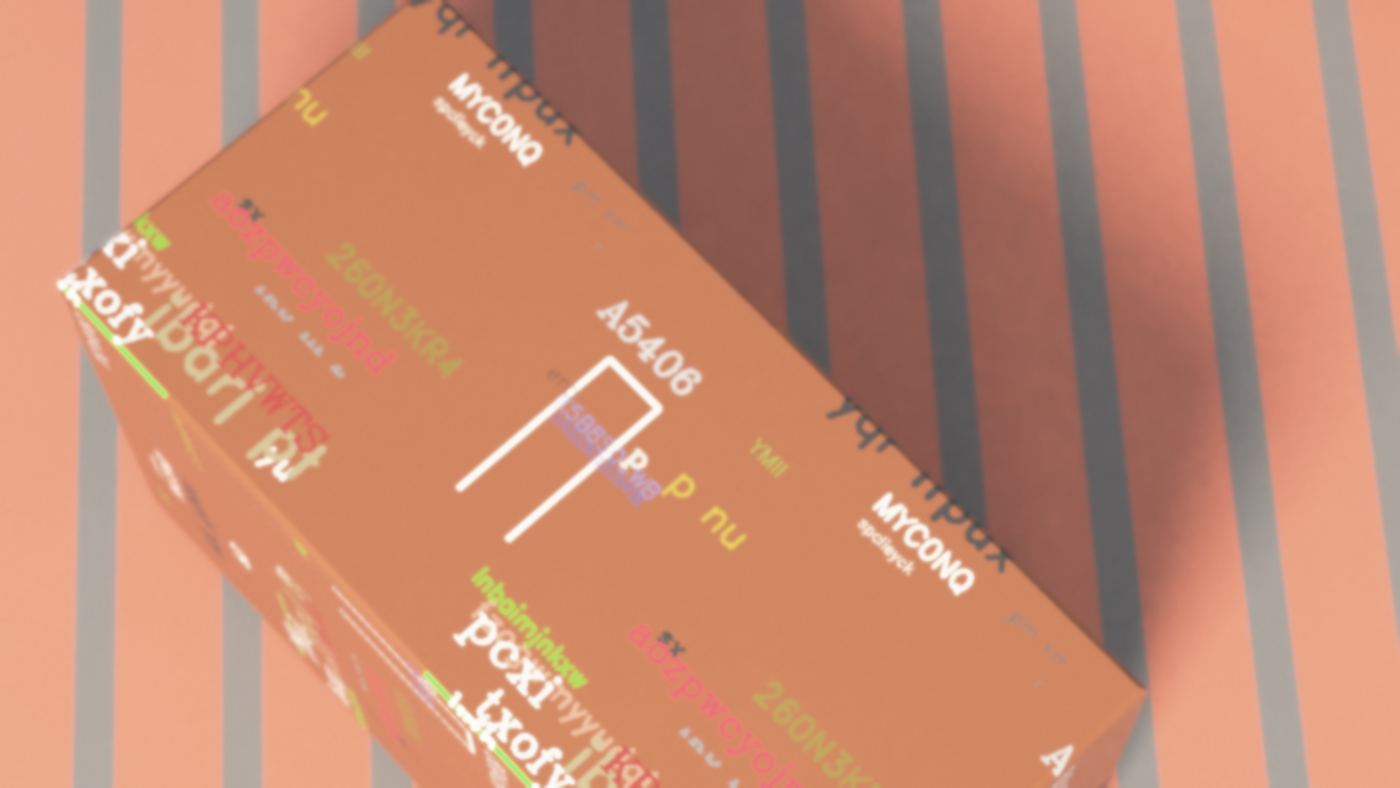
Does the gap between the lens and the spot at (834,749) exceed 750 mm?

Nope

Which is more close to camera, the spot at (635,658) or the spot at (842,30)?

spot at (635,658)

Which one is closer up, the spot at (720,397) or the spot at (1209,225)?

spot at (720,397)

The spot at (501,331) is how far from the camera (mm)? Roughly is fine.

376

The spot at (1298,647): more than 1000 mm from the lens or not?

Nope

